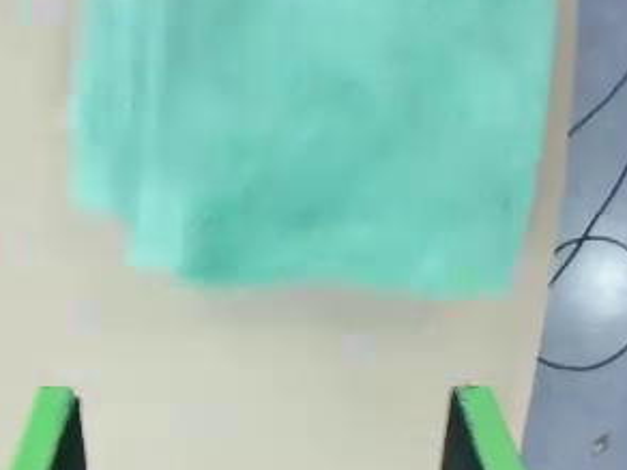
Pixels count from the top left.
The green towel at (314, 59) is how far from the camera in millimetres?
Around 286 mm.

the surface at (175, 338) further than 300 mm from cam
Yes.

Straight-line distance, the surface at (344, 451) to the green towel at (314, 59) in millimetres?
Around 199 mm.

camera to the surface at (172, 1) distance pls
(Unit: millimetres)
Around 287 mm.

When you look at this photo, can you tell me which of the two, the surface at (52, 432) or the surface at (344, 451), is positioned farther away from the camera that took it?
The surface at (344, 451).

Is the surface at (224, 11) or the surface at (353, 376) the nearer one?
The surface at (224, 11).

How far is the surface at (516, 365) from where the picture was taken in millimetres?
Around 362 mm.

